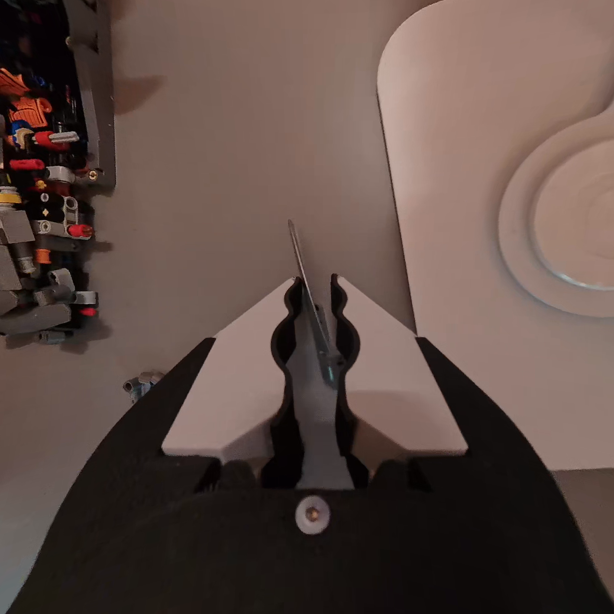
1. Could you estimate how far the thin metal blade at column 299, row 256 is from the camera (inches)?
It's 6 in away.
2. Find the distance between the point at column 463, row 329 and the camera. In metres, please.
Roughly 0.15 m from the viewpoint.
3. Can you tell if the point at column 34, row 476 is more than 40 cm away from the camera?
No.
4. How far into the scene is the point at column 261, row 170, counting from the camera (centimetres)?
It's 17 cm away.
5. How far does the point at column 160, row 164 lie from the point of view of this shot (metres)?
Its depth is about 0.18 m.
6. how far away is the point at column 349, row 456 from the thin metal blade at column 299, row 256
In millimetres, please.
About 116 mm, straight-line.
